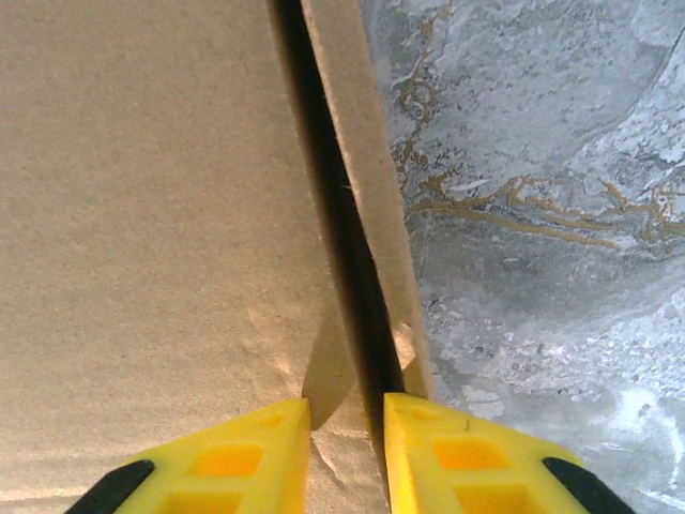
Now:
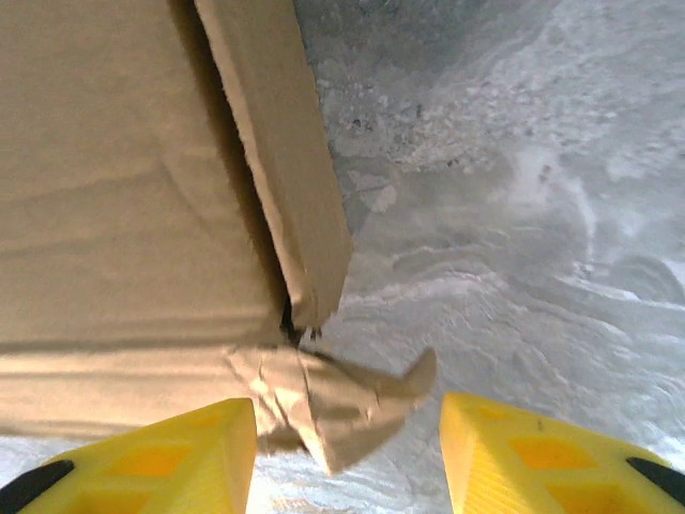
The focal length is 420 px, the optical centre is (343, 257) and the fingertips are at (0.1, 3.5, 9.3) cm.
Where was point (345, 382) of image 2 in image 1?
out of view
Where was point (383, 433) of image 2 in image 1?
out of view
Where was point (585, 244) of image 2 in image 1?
[672, 468]
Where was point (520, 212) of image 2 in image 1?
[616, 436]
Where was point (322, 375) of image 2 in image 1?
out of view
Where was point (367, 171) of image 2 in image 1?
[480, 388]
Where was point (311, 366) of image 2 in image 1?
out of view
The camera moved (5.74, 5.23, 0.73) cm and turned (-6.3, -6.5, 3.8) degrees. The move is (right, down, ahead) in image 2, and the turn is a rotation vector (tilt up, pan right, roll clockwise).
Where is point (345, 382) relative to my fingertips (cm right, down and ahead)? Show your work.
Same point in image 1: out of view, so can't triangulate
Estimated depth ≈ 10.1 cm
Right of the camera = (x − centre x) × depth ÷ focal length = (345 − 343) × 10.1 ÷ 420 = 0.0 cm
Down from the camera = (y − centre y) × depth ÷ focal length = (382 − 257) × 10.1 ÷ 420 = 3.0 cm
Offset = (right, down, depth) − fingertips = (0.0, 3.0, 10.1) − (0.1, 3.5, 9.3) = (-0.1, -0.5, 0.8) cm
Between the fingers? maybe
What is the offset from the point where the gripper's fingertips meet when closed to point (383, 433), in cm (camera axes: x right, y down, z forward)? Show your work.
Same point in image 1: out of view, so can't triangulate
Estimated depth ≈ 10.8 cm
Right of the camera = (x − centre x) × depth ÷ focal length = (383 − 343) × 10.8 ÷ 420 = 1.0 cm
Down from the camera = (y − centre y) × depth ÷ focal length = (433 − 257) × 10.8 ÷ 420 = 4.5 cm
Offset = (right, down, depth) − fingertips = (1.0, 4.5, 10.8) − (0.1, 3.5, 9.3) = (0.9, 1.0, 1.5) cm
Between the fingers? maybe
